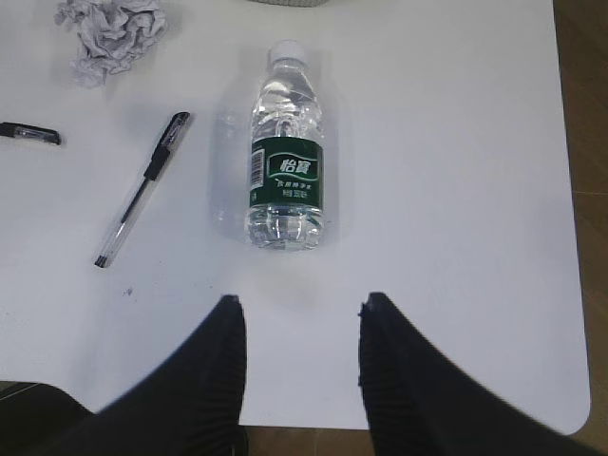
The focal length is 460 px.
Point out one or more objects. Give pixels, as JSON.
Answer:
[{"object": "water bottle", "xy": [284, 152]}]

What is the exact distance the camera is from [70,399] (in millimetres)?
362

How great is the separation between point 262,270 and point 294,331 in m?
0.057

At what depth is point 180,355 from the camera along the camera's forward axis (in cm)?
8.7

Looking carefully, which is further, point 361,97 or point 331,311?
point 361,97

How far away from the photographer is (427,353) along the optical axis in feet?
0.287

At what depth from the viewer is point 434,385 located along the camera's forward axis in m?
0.077

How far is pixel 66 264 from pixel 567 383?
42.7 cm

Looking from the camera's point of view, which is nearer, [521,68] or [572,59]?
[521,68]

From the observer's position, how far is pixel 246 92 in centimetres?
43.3

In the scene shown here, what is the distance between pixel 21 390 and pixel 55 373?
2.8 centimetres

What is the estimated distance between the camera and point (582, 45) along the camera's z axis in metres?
1.284

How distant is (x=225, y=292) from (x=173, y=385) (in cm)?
31.8

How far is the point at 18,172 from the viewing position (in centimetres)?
39.7

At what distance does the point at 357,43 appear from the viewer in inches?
17.93

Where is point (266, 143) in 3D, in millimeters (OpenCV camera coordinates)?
(-31, -52, 366)

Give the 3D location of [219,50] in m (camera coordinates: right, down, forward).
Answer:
(-0.081, -0.150, 0.440)

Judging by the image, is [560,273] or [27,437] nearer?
[27,437]
